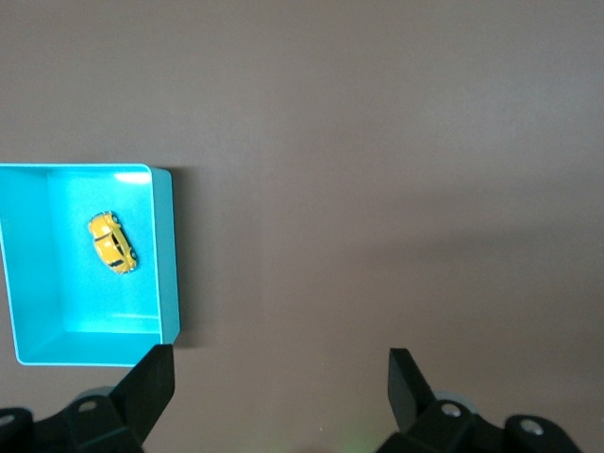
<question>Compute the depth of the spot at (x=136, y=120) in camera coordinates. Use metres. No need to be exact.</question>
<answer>I'd say 0.62 m.</answer>
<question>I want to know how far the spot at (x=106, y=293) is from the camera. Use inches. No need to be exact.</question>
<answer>Close to 26 in.</answer>
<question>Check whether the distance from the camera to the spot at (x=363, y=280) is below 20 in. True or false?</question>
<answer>False.</answer>
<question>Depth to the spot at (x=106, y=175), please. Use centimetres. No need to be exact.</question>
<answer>63 cm from the camera.</answer>
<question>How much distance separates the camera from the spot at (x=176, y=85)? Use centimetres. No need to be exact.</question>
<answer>That's 61 cm.</answer>
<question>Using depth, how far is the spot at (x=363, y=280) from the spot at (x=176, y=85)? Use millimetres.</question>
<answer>About 463 mm.</answer>
